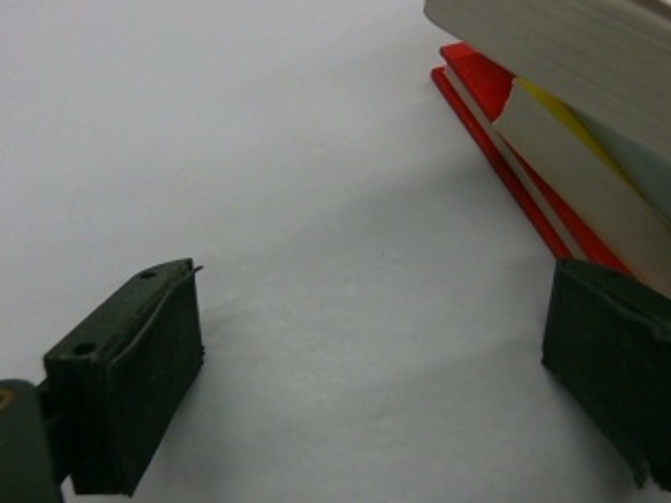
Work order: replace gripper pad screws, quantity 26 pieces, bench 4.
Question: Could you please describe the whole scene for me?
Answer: Two dark gripper fingers reach in from the lower left and right edges over a plain, pale surface. A few books are stacked in the upper right corner, partly out of view. The rest of the surface looks mostly empty.

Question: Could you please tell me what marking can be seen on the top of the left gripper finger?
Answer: Small round holes

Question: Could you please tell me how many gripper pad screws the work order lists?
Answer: The work order lists 26 pieces.

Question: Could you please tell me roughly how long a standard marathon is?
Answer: About 42 kilometres

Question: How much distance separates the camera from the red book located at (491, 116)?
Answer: Roughly 12 cm.

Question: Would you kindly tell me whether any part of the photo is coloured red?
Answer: Yes, there is red in the photo.

